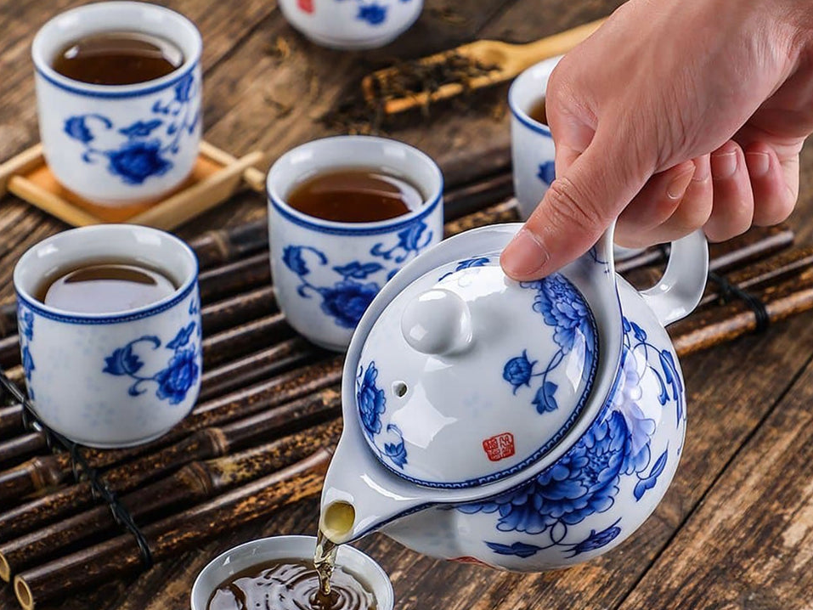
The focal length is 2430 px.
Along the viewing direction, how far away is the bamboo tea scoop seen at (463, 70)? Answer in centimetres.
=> 99.0 centimetres
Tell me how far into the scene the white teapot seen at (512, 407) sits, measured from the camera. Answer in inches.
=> 25.4 inches
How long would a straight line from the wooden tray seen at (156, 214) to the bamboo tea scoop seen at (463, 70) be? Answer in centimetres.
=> 15.9 centimetres
